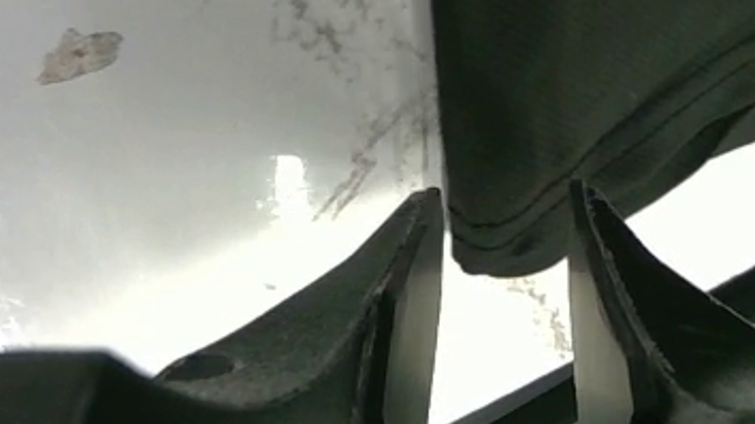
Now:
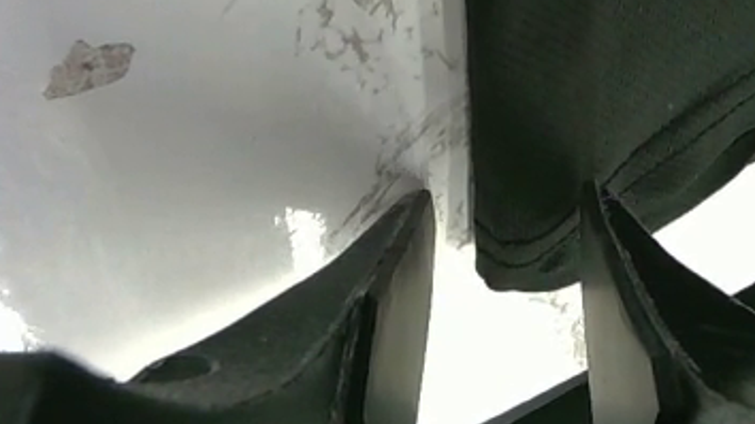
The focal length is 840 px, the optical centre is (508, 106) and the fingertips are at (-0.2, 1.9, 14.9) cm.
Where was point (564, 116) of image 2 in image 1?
[529, 105]
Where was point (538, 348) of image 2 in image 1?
[519, 340]
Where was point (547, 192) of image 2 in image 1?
[515, 178]
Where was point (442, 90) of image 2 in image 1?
[413, 80]
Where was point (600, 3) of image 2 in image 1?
out of view
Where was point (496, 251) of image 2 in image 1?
[469, 234]
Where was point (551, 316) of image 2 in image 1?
[530, 307]
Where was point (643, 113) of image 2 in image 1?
[606, 102]
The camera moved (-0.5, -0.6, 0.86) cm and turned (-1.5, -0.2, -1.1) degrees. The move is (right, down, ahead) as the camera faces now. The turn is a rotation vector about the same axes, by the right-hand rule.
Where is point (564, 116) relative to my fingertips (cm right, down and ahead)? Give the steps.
Match in image 1: (529, 105)
Lens distortion: small
Without the rotation = (529, 105) rotated by (1.5, 0.2, 1.1) degrees = (532, 83)
Parallax in y = 83 − 116 = -33 px
Pixels from centre = 83 − 106 = -23 px
Depth = (focal length × move down − pixels from centre × move ahead) / parallax = (840 × (-0.6) − (-23) × 0.86) / (-33) = (-504 − (-19.78)) / (-33) = -484.22 / (-33) = 14.7 cm
Right of the camera = (x − centre x) × depth / focal length = (564 − 508) × 14.7 / 840 = 1.0 cm
Down from the camera = (y − centre y) × depth / focal length = (116 − 106) × 14.7 / 840 = 0.2 cm
Offset = (right, down, depth) − fingertips = (1.0, 0.2, 14.7) − (-0.2, 1.9, 14.9) = (1.2, -1.7, -0.2) cm
Between the fingers? maybe
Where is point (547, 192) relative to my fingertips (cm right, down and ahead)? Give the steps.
Match in image 1: (515, 178)
Lens distortion: small
Without the rotation = (515, 178) rotated by (1.5, 0.2, 1.1) degrees = (517, 156)
Parallax in y = 156 − 192 = -36 px
Pixels from centre = 156 − 106 = 50 px
Depth = (focal length × move down − pixels from centre × move ahead) / parallax = (840 × (-0.6) − 50 × 0.86) / (-36) = (-504 − 43) / (-36) = -547 / (-36) = 15.2 cm
Right of the camera = (x − centre x) × depth / focal length = (547 − 508) × 15.2 / 840 = 0.7 cm
Down from the camera = (y − centre y) × depth / focal length = (192 − 106) × 15.2 / 840 = 1.6 cm
Offset = (right, down, depth) − fingertips = (0.7, 1.6, 15.2) − (-0.2, 1.9, 14.9) = (0.9, -0.3, 0.3) cm
Between the fingers? yes
